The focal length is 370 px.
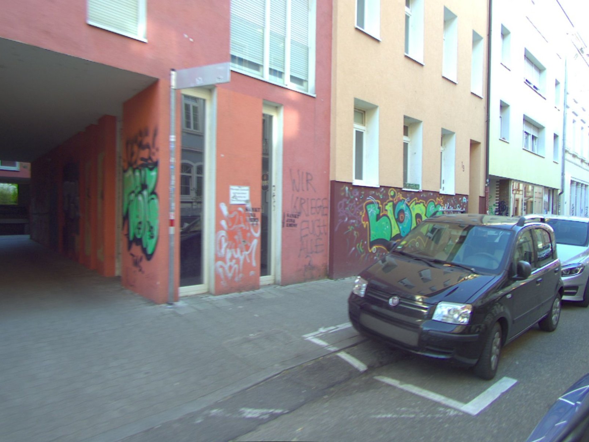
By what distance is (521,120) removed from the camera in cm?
1536

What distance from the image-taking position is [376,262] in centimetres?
448

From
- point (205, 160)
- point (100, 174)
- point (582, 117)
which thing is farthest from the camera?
point (582, 117)

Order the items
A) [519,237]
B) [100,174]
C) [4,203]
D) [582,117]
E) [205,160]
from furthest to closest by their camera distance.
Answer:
[4,203] > [582,117] > [100,174] > [205,160] > [519,237]

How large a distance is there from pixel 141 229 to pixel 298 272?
2.98 m

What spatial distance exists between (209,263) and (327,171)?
3.13m

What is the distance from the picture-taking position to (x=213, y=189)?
582 cm

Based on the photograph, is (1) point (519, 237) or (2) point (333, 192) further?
(2) point (333, 192)

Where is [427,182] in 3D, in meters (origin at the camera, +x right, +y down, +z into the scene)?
(3.61, -1.01, 10.13)

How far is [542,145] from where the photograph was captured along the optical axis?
60.4 feet

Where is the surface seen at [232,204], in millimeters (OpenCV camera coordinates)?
(-1027, -261, 5980)

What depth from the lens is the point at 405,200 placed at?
9365 millimetres

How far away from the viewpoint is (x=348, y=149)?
775cm

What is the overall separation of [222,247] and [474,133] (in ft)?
32.7

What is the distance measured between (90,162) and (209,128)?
3577mm

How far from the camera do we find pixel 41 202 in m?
12.3

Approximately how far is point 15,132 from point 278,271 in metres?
7.44

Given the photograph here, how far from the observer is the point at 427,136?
10.1 metres

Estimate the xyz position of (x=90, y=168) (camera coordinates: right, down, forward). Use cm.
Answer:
(-443, -109, 772)

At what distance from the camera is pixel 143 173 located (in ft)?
18.1

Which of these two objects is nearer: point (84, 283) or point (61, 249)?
point (84, 283)

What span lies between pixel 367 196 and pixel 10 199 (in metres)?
34.9
